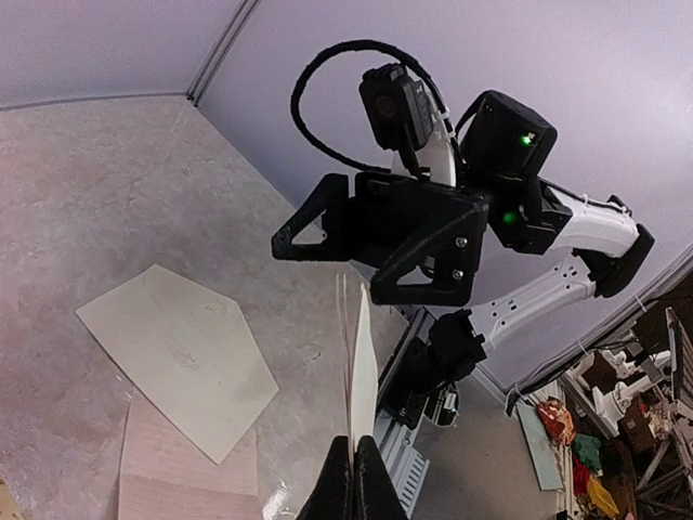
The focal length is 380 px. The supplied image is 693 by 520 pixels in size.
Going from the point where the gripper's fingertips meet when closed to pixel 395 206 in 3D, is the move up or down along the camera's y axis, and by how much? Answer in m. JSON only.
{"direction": "up", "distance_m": 0.088}

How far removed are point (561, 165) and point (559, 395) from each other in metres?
0.72

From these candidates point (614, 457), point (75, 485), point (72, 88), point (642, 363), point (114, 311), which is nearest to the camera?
point (75, 485)

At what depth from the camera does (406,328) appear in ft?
2.34

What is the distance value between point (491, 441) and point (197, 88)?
1.00 metres

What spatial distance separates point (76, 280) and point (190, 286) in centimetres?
14.9

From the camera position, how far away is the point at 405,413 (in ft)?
1.75

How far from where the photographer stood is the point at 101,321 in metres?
0.35

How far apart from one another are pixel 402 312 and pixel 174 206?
0.47m

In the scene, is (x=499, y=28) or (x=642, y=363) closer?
(x=499, y=28)

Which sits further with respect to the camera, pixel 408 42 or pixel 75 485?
pixel 408 42

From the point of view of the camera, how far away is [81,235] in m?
0.39

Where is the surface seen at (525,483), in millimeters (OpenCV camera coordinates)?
(348, 436, 605)

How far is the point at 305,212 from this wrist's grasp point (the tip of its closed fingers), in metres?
0.18

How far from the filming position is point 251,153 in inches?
32.97

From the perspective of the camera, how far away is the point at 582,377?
109.9 cm

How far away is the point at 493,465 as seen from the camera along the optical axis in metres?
0.59

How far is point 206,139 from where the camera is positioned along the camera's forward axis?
0.71m

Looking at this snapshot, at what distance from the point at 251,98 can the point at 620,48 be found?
76.4cm

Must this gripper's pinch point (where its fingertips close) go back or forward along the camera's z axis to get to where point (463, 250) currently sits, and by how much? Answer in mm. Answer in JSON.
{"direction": "forward", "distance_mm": 123}

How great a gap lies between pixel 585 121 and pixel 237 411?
0.70 meters

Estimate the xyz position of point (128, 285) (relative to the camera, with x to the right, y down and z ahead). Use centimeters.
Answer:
(-25.8, 2.9, 39.9)

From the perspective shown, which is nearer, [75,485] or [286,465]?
[75,485]

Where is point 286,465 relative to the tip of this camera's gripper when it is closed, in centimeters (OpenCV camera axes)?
(-6.9, 17.6, 28.6)

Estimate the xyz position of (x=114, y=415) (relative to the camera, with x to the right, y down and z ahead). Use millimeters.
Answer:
(-222, 147, 297)

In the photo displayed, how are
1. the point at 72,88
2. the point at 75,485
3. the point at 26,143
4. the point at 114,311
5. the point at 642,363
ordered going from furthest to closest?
1. the point at 642,363
2. the point at 72,88
3. the point at 26,143
4. the point at 114,311
5. the point at 75,485

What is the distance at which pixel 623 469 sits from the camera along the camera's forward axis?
2.37m
